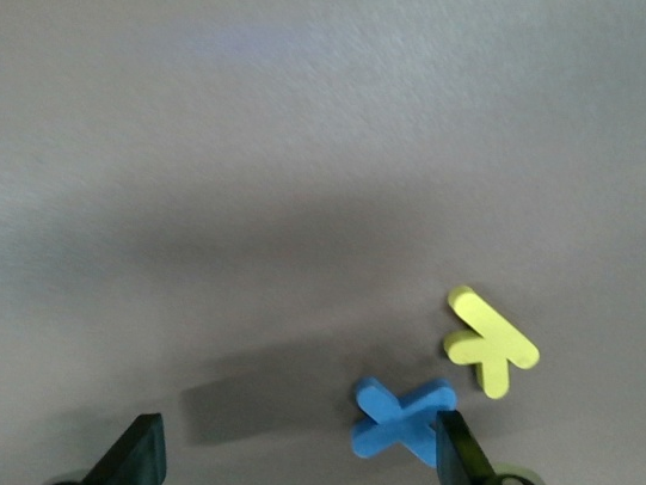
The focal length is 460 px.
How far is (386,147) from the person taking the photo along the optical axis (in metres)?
0.14

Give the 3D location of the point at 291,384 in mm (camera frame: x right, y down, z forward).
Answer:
(-10, 46, 149)

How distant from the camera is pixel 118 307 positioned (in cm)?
14.5

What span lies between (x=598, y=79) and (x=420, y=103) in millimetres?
52

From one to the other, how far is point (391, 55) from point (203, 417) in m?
0.13

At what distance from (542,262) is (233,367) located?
103mm

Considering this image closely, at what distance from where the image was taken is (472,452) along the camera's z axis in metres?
0.12

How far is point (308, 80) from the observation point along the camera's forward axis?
5.18 inches

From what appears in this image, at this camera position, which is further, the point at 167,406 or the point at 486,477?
the point at 167,406

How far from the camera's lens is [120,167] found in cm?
13.7

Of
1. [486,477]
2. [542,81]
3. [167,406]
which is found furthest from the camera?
[167,406]

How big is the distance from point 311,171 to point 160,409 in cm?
9.2

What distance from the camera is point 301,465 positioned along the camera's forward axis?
0.15 meters

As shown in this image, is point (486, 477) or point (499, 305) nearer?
point (486, 477)

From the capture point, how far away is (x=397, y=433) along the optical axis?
0.15 metres

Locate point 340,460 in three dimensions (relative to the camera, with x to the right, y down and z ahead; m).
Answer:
(0.006, 0.074, 0.155)

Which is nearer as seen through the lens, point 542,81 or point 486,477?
point 486,477

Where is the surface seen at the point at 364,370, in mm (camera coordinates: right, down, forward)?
(14, 41, 148)

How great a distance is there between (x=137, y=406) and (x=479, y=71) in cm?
14.9

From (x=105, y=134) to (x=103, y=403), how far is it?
0.283 feet

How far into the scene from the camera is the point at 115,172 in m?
0.14

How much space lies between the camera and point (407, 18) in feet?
0.42

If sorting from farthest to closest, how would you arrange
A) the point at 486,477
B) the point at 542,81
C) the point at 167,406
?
the point at 167,406 > the point at 542,81 > the point at 486,477
